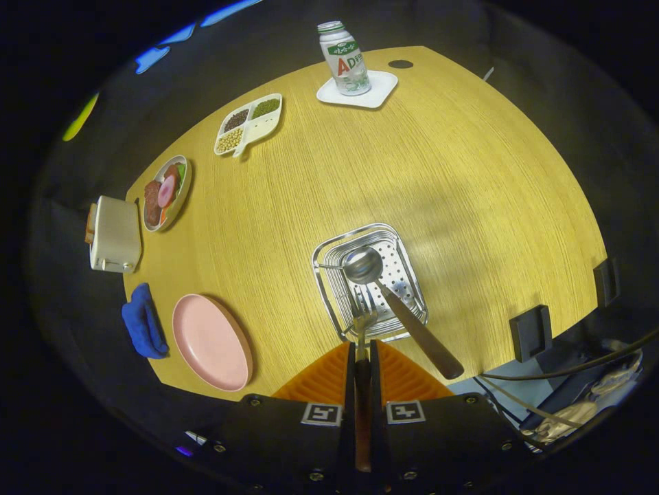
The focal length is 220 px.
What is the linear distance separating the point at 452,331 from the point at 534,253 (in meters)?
0.163

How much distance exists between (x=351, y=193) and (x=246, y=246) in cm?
18.4

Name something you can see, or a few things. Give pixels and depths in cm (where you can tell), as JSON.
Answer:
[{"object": "spoon", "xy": [364, 265], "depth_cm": 24.6}, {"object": "pink plate", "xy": [211, 342], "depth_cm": 33.7}, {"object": "fork", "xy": [362, 322]}, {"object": "wire cutlery holder", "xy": [331, 289]}, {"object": "divided snack dish", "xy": [248, 124], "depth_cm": 38.0}, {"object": "white toaster", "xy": [115, 236]}]

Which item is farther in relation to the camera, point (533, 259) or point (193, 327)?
point (193, 327)

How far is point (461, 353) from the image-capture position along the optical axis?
8.56 inches

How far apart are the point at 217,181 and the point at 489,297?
1.654 ft

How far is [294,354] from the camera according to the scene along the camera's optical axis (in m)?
0.291

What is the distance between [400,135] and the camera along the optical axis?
28.8 centimetres

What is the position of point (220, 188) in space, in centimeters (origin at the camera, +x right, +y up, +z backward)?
(-21.5, 12.9, -38.7)

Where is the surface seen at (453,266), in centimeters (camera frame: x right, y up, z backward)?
(14.7, -2.5, -23.9)

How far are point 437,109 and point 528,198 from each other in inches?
8.64

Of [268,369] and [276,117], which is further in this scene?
[276,117]

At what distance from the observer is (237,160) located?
1.264 feet

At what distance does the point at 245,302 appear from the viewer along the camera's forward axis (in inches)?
12.91

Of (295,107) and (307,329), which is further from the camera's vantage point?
(295,107)

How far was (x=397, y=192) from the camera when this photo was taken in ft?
0.907

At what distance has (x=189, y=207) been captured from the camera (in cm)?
41.1

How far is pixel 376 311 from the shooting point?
240 millimetres
